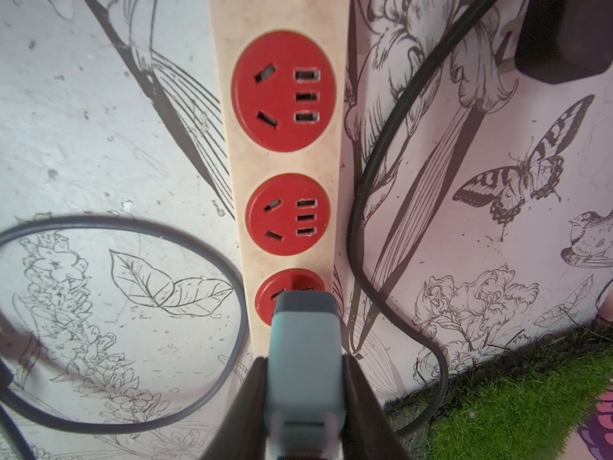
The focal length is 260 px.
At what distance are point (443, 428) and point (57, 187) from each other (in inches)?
13.98

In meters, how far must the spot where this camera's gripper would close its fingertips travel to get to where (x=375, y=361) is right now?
0.159

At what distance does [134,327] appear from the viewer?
15.5 centimetres

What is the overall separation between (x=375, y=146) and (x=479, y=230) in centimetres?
11.1

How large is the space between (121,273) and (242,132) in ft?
0.339

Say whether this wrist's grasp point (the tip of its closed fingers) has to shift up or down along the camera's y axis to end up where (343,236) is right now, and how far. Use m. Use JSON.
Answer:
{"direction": "up", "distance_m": 0.046}

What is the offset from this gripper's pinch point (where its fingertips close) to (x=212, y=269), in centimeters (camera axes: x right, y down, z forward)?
(-5.4, -2.8, 5.4)

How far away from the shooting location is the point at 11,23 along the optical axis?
0.087m

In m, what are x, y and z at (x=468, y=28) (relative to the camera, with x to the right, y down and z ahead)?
(0.070, -0.081, 0.110)

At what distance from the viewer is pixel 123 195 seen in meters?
0.121

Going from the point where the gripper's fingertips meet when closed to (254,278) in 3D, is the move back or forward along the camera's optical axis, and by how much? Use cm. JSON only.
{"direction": "forward", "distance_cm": 2.9}

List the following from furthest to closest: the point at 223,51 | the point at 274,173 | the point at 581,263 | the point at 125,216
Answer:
1. the point at 581,263
2. the point at 125,216
3. the point at 274,173
4. the point at 223,51

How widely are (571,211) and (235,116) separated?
0.848 feet

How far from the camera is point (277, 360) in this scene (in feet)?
0.282

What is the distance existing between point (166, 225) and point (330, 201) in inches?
3.33

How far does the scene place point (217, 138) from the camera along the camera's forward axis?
0.119m

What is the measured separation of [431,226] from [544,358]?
0.225 meters

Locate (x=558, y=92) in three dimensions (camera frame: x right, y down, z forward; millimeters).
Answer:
(148, -75, 151)

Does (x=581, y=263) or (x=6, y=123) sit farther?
(x=581, y=263)

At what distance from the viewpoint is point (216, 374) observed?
0.625 ft

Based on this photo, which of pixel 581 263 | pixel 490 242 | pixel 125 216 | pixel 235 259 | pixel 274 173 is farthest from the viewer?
pixel 581 263

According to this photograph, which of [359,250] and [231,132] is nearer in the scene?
[231,132]

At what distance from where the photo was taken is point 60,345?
14.9cm

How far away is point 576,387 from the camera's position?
0.282 metres

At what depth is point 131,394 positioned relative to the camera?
17.9 cm

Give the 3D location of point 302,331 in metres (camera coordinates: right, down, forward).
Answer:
(-0.001, 0.034, 0.093)
